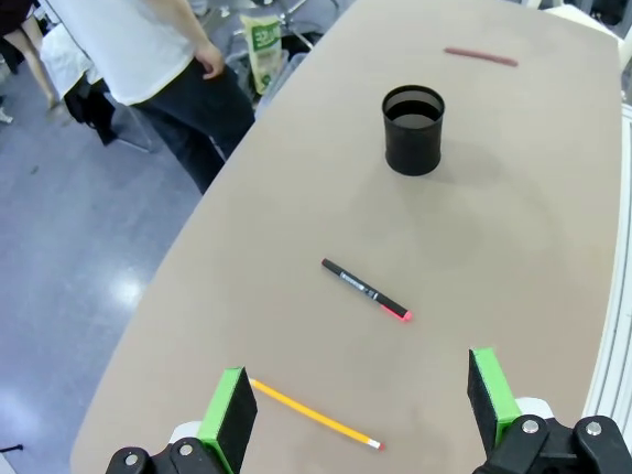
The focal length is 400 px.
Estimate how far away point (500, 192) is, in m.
0.535
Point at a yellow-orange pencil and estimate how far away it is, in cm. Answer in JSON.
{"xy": [314, 412], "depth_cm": 43.5}
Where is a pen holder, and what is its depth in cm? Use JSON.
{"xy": [414, 131], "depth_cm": 48.0}
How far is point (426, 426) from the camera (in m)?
0.419
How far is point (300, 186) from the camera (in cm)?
57.9
